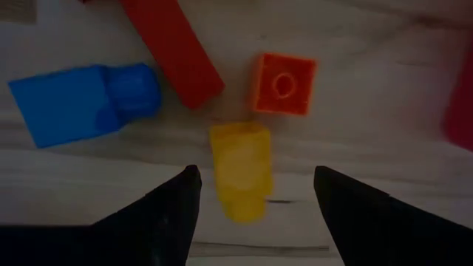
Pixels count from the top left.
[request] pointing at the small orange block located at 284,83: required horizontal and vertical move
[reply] 0.016 m right, then 0.037 m up.
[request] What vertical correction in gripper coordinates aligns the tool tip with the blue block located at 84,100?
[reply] 0.033 m up.
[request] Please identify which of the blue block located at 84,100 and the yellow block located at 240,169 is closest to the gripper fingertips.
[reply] The yellow block.
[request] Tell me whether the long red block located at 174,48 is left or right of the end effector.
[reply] Left.
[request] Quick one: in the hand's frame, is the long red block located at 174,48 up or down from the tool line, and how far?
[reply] 0.056 m up.
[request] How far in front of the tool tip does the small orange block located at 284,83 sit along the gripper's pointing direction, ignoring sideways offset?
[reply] 0.040 m.
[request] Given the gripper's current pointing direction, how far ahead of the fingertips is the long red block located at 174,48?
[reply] 0.039 m.
